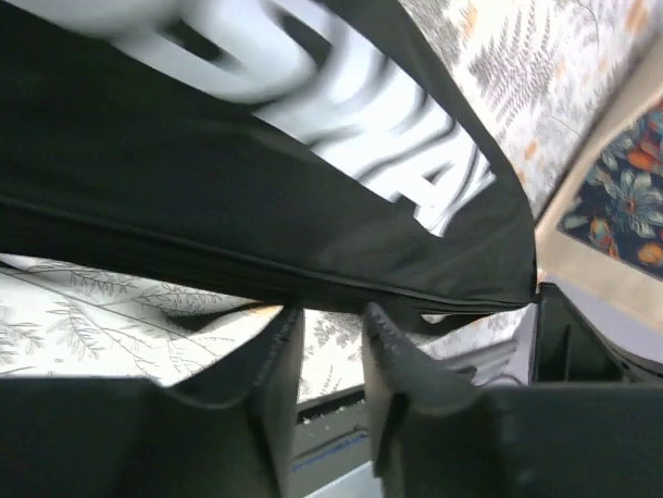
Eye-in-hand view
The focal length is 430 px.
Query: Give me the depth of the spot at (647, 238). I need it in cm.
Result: 50.6 cm
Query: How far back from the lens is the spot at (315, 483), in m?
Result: 0.456 m
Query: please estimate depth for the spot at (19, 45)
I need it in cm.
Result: 12.4 cm
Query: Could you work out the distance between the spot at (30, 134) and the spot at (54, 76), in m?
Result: 0.019 m
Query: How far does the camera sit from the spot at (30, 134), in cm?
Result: 12.8 cm
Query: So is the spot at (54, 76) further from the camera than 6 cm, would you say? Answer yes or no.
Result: yes
